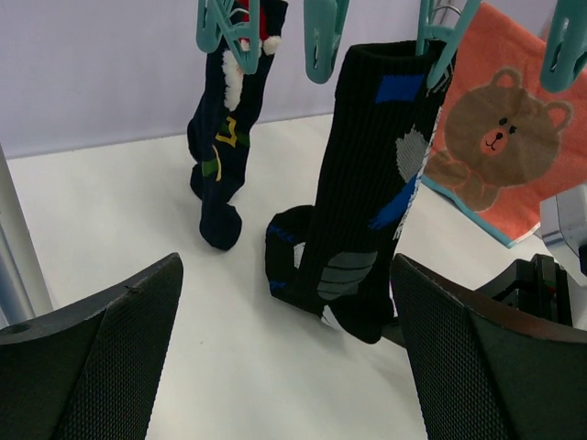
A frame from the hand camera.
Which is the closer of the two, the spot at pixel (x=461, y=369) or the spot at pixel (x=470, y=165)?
The spot at pixel (x=461, y=369) is closer.
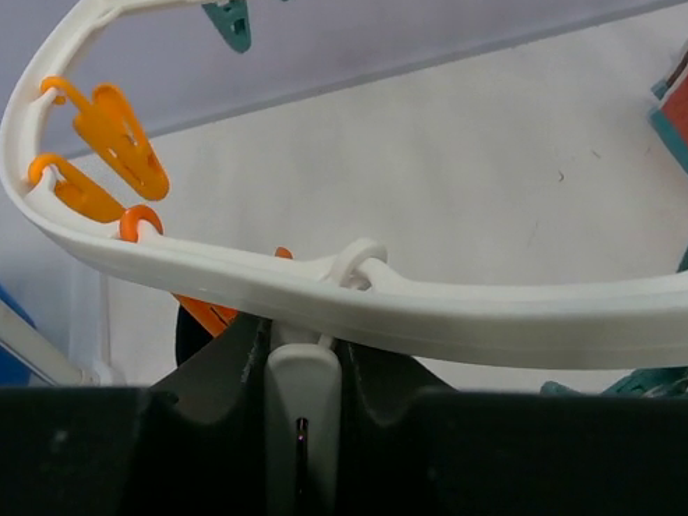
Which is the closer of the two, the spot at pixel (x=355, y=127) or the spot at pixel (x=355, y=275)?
The spot at pixel (x=355, y=275) is closer.
